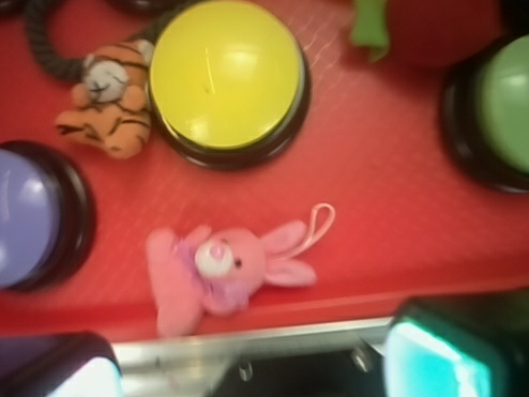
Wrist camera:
Sweeping your eyes across the image from right to left, which do you reach first, the tiger plush or the yellow button near 227,65?
=> the yellow button
If this camera image were flipped horizontally once, which side of the yellow button near 227,65 would the tiger plush be on: left or right?
=> right
